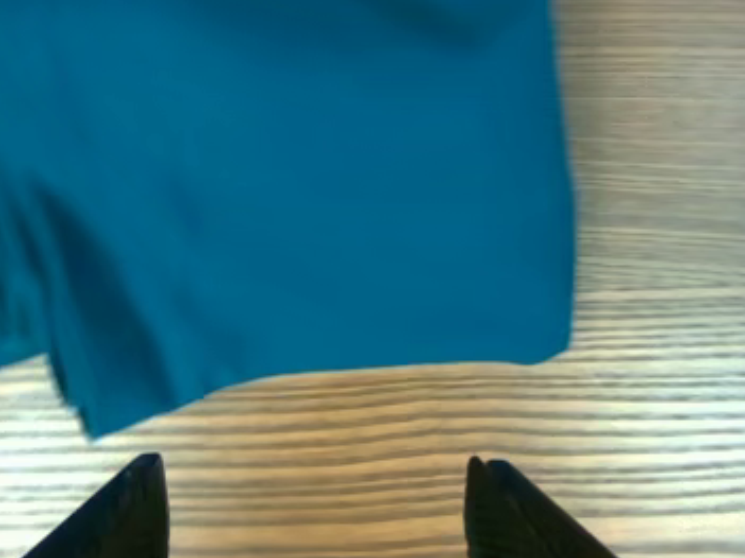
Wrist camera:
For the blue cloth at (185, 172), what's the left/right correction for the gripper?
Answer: From here, 5.2 centimeters to the left.
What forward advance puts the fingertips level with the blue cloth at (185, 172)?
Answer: Something like 15.2 centimeters.
